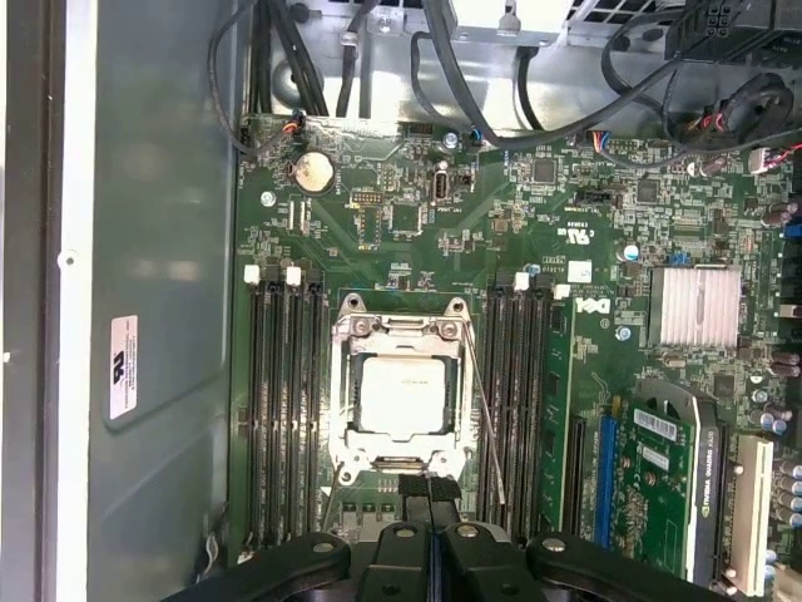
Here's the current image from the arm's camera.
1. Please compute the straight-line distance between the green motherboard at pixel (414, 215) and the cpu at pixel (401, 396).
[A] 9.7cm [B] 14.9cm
A
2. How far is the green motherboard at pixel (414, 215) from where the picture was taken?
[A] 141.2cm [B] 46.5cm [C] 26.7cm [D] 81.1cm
C
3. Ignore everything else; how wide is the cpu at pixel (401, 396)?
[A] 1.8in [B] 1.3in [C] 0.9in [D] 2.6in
A
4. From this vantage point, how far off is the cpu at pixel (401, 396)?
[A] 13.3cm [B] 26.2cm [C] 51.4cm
B
